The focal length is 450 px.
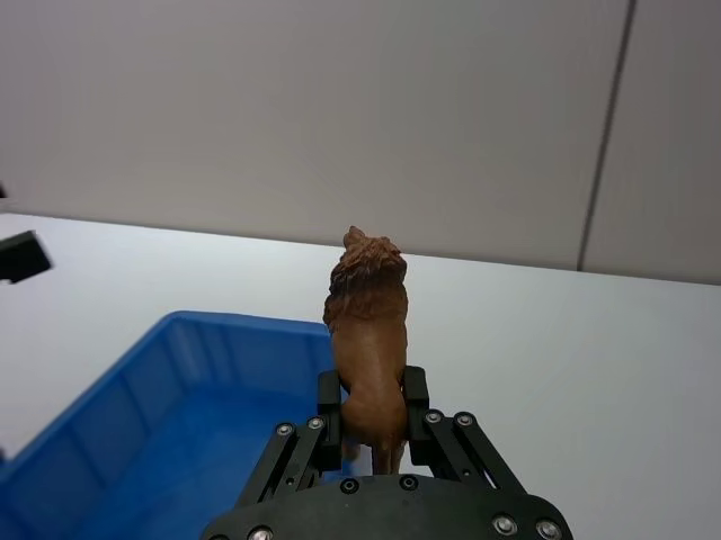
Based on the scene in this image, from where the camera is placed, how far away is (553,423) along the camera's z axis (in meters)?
0.329

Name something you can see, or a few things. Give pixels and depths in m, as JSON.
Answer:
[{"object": "box", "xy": [134, 405], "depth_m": 0.321}, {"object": "lion", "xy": [370, 327], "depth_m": 0.167}]

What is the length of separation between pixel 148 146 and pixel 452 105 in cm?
41.7

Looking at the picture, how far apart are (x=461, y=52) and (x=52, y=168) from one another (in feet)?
2.101

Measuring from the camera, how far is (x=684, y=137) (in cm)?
40.4

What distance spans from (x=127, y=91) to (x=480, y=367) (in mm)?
548

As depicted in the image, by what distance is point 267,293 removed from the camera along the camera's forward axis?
1.669ft

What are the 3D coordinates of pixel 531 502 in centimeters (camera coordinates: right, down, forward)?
(4.0, 5.5, 10.3)

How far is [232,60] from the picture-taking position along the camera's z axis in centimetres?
50.6

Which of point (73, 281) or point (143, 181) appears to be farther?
point (143, 181)

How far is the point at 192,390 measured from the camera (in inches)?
14.81

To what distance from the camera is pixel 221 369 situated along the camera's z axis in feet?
1.218

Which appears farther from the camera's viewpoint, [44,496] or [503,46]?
[503,46]

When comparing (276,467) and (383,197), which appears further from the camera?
(383,197)

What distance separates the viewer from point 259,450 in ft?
1.064

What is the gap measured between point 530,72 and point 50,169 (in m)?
0.707

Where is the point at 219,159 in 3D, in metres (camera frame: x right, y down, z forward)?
(-0.185, -0.148, 0.586)

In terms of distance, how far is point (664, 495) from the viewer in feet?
0.911
